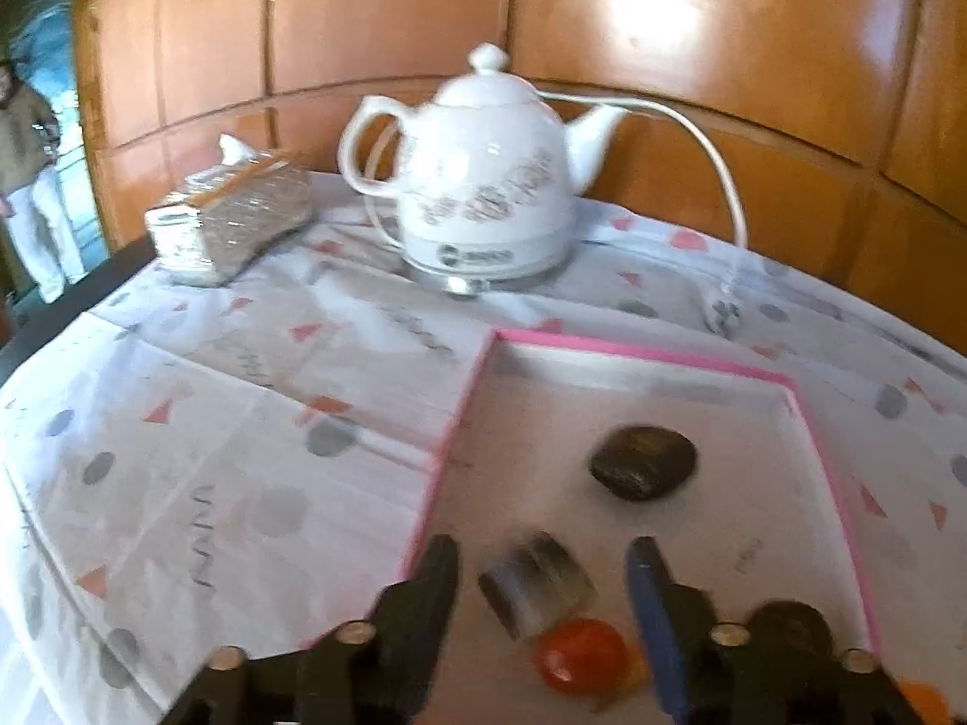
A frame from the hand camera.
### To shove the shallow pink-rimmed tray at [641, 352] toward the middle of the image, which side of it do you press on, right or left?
Right

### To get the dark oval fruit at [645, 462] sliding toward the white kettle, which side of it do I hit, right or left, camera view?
Right

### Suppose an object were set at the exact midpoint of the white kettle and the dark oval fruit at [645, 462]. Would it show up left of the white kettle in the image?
No

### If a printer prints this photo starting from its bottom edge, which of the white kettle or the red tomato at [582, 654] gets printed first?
The red tomato

